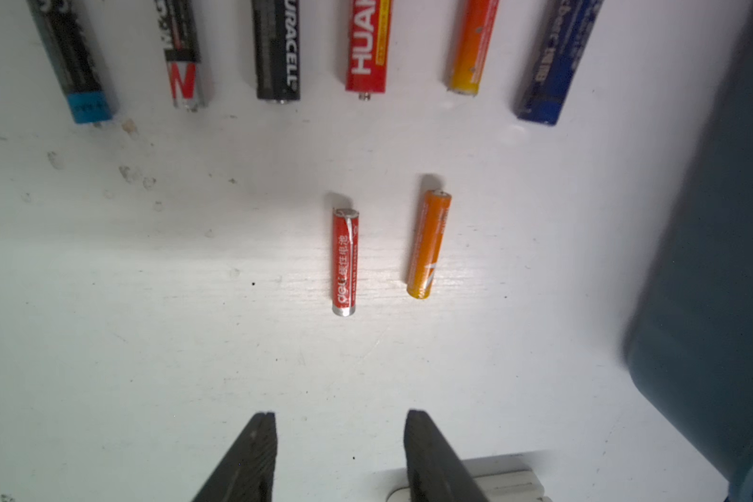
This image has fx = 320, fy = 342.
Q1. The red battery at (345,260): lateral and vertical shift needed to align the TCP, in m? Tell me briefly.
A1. 0.000 m right and 0.026 m up, roughly.

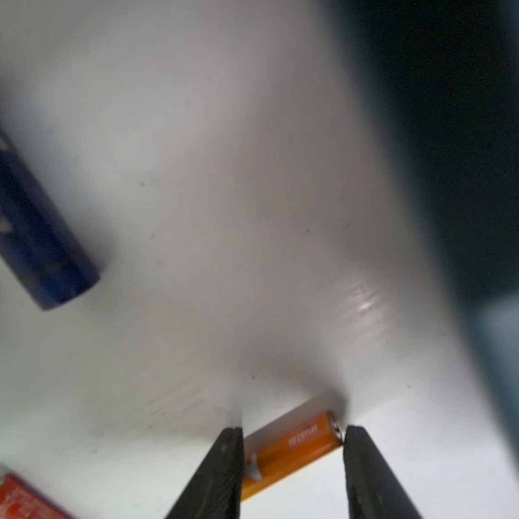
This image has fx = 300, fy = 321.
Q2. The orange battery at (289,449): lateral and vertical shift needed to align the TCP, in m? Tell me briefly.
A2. 0.003 m left and 0.003 m down, roughly.

